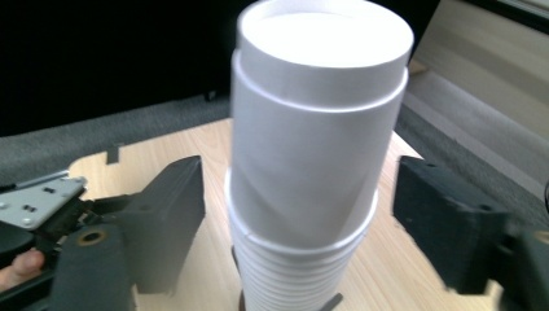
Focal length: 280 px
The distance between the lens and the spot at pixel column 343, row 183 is 11.1 centimeters.
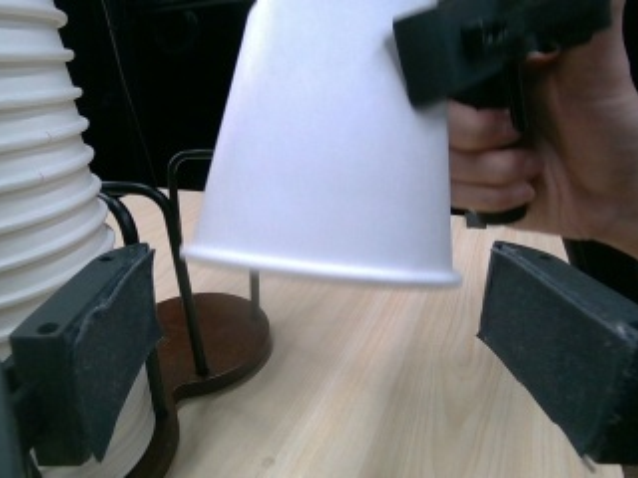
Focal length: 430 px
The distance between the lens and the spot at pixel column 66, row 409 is 6.3 centimeters.
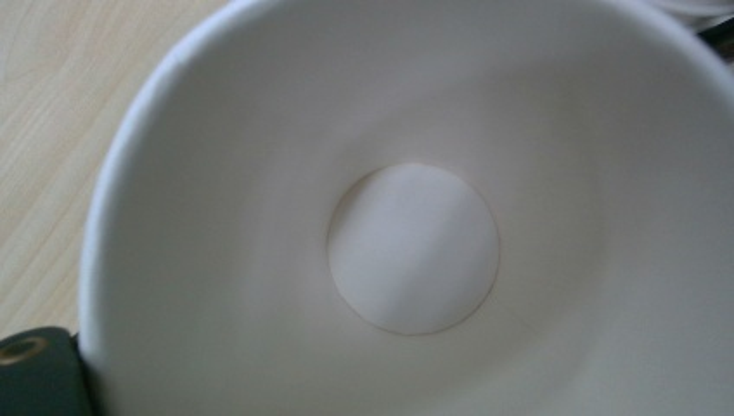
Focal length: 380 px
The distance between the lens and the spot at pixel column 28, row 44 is 14.7 centimeters.
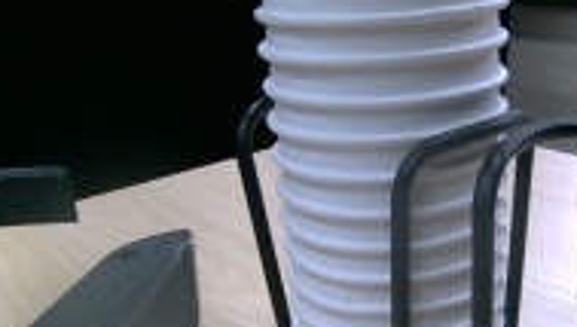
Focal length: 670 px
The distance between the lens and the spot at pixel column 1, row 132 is 111.0 centimeters.
